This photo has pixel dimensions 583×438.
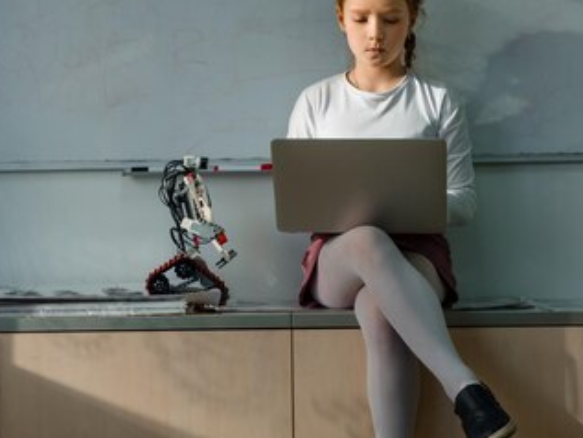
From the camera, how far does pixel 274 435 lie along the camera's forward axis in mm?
2321

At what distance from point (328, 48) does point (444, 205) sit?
0.67 meters

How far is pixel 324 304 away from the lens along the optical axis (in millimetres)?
2461

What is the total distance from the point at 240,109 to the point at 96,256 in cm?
48

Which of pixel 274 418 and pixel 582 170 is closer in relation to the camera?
pixel 274 418

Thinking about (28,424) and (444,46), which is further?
(444,46)

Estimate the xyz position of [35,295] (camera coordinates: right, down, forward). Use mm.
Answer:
(-524, 157, 2407)

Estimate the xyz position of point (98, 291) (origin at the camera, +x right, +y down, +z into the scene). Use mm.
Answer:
(-415, 156, 2524)

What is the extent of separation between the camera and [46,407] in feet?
7.60

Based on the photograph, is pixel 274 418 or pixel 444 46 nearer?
pixel 274 418

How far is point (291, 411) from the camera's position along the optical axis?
2.32 m

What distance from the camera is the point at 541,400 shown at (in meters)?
2.34

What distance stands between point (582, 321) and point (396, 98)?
631 millimetres

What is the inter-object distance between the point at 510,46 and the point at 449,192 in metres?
0.45

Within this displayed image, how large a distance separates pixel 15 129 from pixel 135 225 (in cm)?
36

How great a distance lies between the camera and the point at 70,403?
2319 mm

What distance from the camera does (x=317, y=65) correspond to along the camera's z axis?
2748 mm

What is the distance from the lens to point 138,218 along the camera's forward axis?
108 inches

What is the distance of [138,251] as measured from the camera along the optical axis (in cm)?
275

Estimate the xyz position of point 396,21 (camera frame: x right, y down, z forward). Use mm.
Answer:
(223, -422, 2528)

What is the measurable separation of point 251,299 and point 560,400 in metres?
0.76
